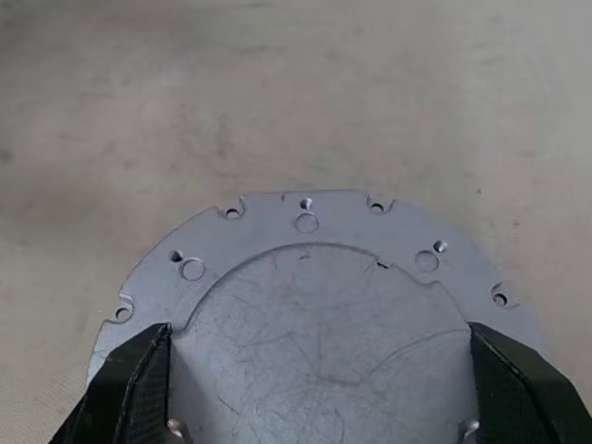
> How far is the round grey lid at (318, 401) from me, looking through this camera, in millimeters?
95 millimeters from the camera.
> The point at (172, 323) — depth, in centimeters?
10.2 centimeters or so.
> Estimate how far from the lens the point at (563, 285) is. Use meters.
Estimated at 0.146 meters.
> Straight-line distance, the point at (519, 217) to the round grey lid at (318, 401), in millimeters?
My estimate is 89 millimeters.
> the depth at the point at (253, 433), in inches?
About 3.7 inches from the camera.
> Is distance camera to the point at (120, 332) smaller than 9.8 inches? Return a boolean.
True
